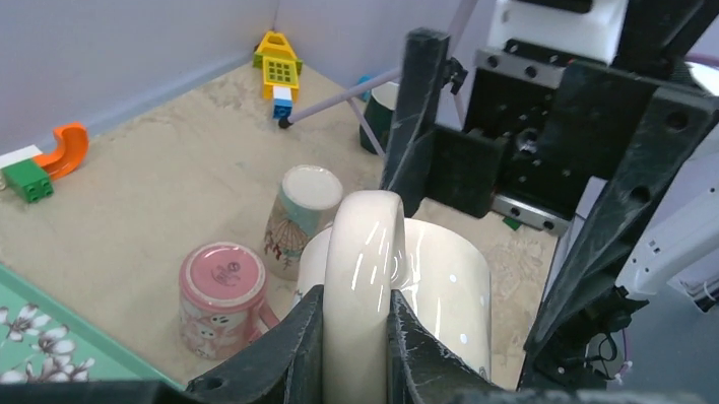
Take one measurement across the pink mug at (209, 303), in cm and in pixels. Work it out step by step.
True span ≈ 8.7 cm
Edges: (180, 311), (265, 289)
Apparent span = √((265 - 180)² + (311 - 289)²) = 88 px
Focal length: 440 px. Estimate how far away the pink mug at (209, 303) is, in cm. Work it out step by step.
Distance = focal length · true span / apparent span = 440 · 8.7 / 88 = 43.5 cm
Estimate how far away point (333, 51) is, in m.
0.912
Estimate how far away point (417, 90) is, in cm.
22.2
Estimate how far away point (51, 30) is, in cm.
52.9
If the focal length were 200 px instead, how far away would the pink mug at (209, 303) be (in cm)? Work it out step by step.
Distance = focal length · true span / apparent span = 200 · 8.7 / 88 = 19.8 cm
